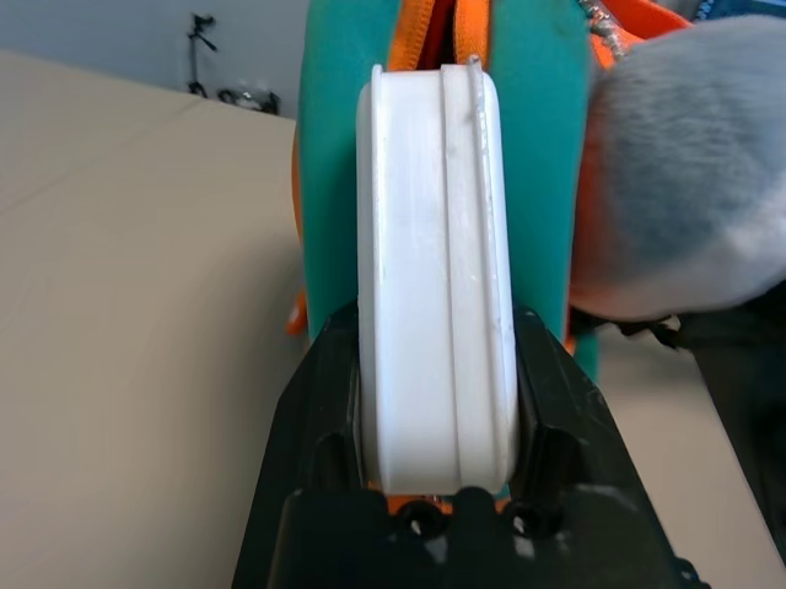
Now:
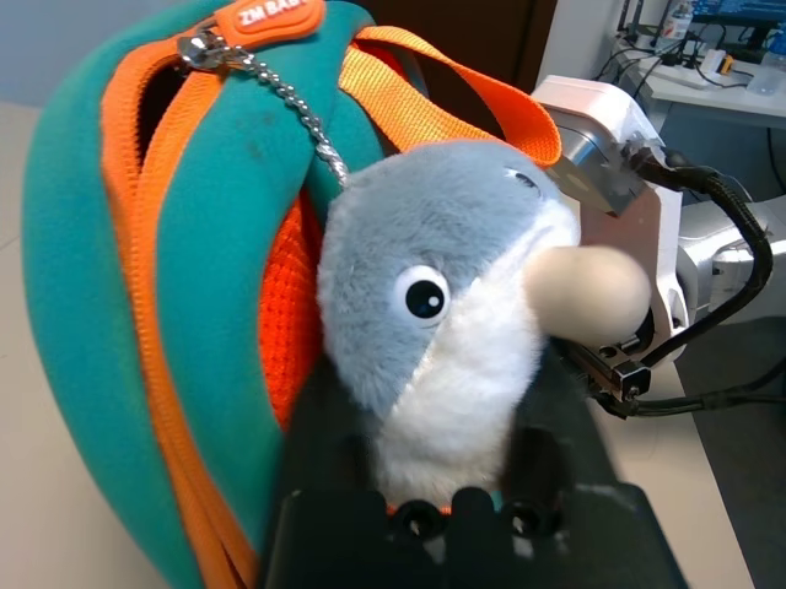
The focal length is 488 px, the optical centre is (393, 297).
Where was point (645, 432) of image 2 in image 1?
[667, 388]
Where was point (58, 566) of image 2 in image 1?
[163, 451]
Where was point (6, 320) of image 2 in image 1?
[79, 246]
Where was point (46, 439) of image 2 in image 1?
[133, 349]
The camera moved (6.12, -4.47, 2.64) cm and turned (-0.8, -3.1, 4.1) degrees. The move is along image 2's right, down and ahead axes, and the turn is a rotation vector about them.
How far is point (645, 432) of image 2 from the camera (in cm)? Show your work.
Match in image 1: (667, 388)
Lens distortion: small
Corrected for the turn = (667, 388) rotated by (0.8, 3.1, -4.1) degrees = (708, 362)
Disparity in y = 362 - 432 = -70 px
Pixels from centre = 362 - 297 = 65 px
Depth = (focal length * move down - pixels from centre * move ahead) / disparity = (488 * (-4.47) - 65 * 2.64) / (-70) = (-2181.36 - 171.6) / (-70) = -2352.96 / (-70) = 33.6 cm
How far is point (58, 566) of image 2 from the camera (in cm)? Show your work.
Match in image 1: (163, 451)
Lens distortion: small
Corrected for the turn = (163, 451) rotated by (0.8, 3.1, -4.1) degrees = (206, 455)
Disparity in x = 206 - 58 = 148 px
Pixels from centre = 206 - 393 = -187 px
Depth = (focal length * move right - pixels from centre * move ahead) / disparity = (488 * 6.12 - (-187) * 2.64) / 148 = (2986.56 - (-493.68)) / 148 = 3480.24 / 148 = 23.5 cm
